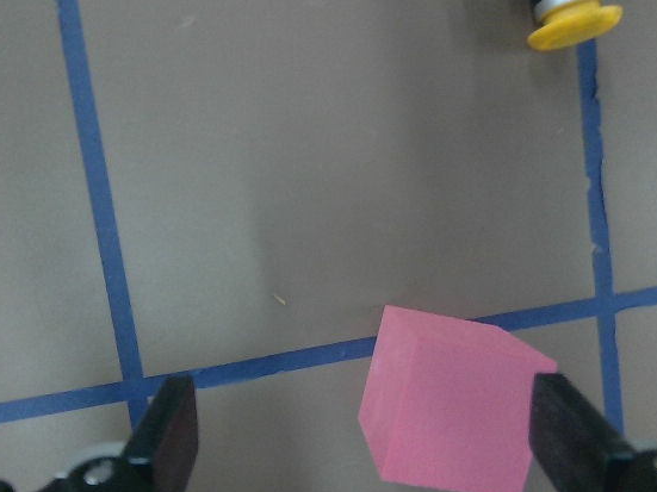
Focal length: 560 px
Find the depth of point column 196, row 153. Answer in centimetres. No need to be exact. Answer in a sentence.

By my estimate, point column 196, row 153 is 26 centimeters from the camera.

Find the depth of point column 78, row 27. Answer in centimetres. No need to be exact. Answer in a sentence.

By my estimate, point column 78, row 27 is 25 centimeters from the camera.

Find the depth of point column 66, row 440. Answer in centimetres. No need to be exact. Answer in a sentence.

By my estimate, point column 66, row 440 is 27 centimeters from the camera.

